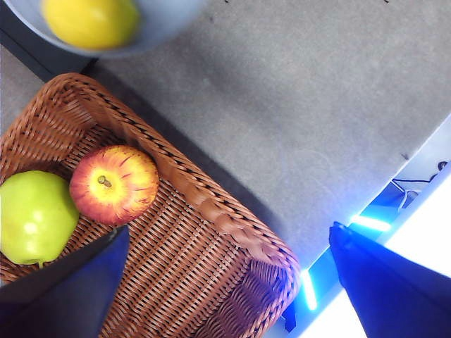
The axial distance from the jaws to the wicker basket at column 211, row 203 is 15.5 centimetres.
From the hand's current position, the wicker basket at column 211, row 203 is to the left.
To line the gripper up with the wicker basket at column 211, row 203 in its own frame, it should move 1.8 centimetres to the left and 6.4 centimetres down.
